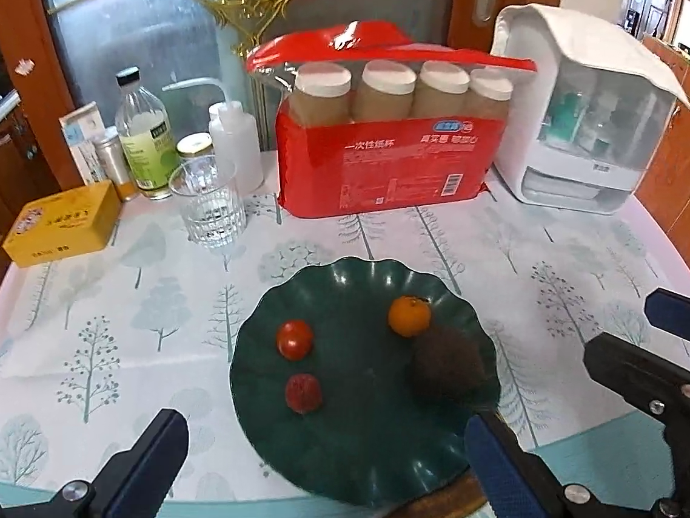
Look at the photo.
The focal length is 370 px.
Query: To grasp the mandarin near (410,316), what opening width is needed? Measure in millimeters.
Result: 41 millimeters
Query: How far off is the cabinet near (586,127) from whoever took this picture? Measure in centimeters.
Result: 36.8 centimeters
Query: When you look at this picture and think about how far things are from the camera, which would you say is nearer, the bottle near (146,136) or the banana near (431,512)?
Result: the banana
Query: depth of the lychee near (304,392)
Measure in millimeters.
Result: 303 millimeters
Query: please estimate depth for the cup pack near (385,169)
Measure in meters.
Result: 0.401 meters
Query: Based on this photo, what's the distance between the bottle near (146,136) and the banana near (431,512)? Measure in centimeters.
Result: 51.8 centimeters
